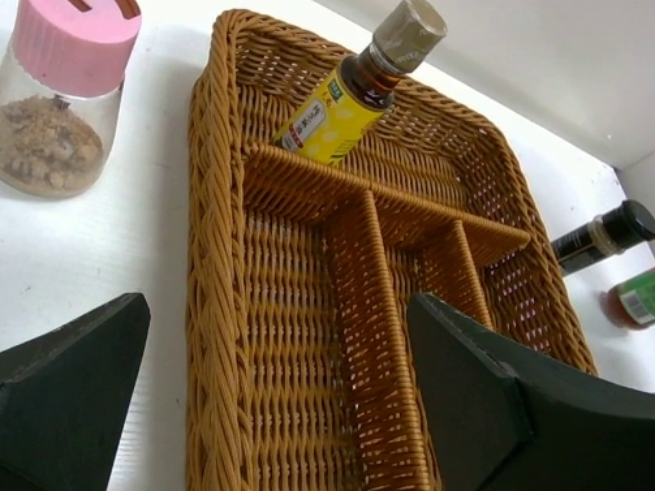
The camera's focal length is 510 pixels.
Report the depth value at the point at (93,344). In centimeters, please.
The camera is 10.8 centimeters from the point at (93,344).
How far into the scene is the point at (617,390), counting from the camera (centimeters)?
The point at (617,390) sits about 7.9 centimeters away.
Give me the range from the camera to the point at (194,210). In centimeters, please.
It's 29.4 centimeters away.
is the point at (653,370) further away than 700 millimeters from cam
no
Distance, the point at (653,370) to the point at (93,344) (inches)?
Close to 24.6 inches.
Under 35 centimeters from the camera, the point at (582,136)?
no
